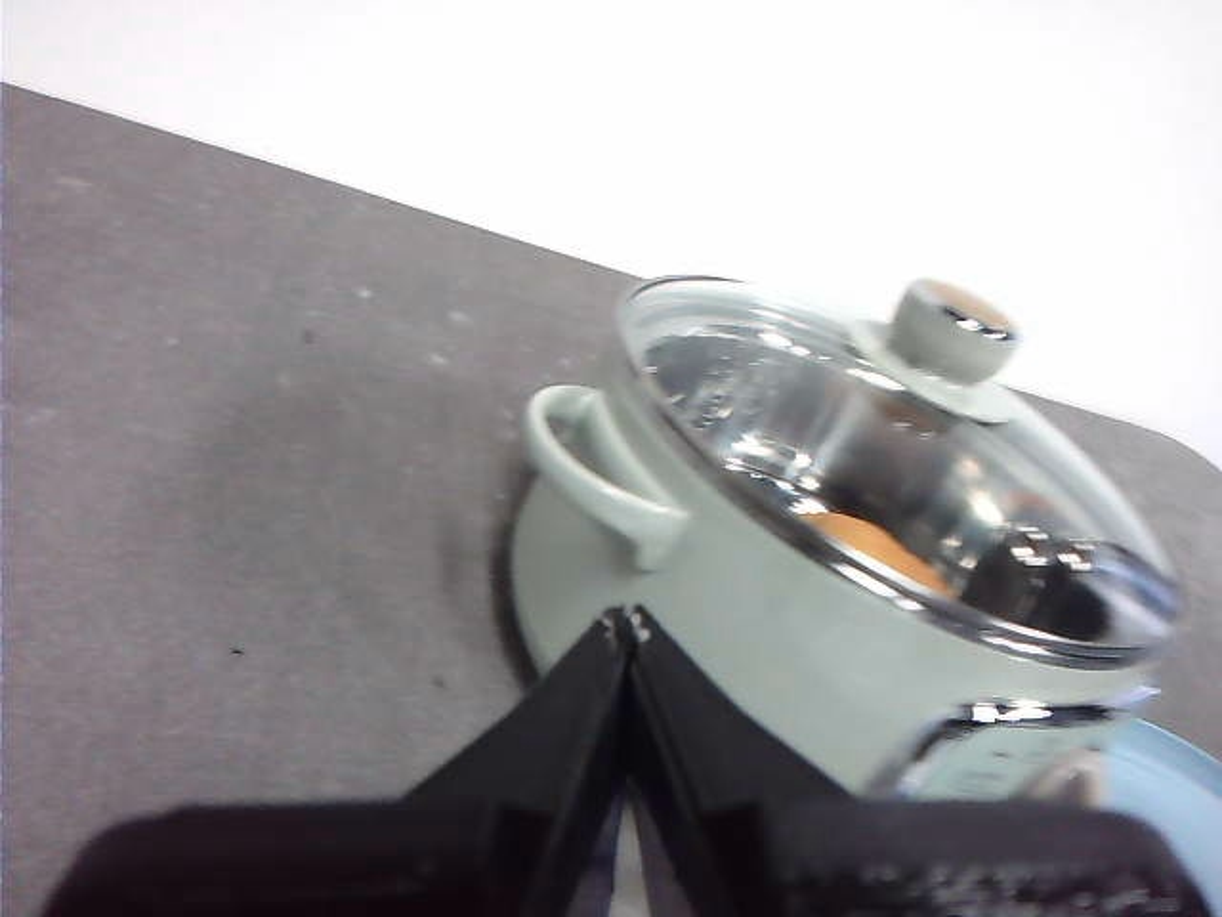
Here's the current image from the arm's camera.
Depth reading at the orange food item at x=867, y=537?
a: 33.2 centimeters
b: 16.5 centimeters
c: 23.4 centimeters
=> a
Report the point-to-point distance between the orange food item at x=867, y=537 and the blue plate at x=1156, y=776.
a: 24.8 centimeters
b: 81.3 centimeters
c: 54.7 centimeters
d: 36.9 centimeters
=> a
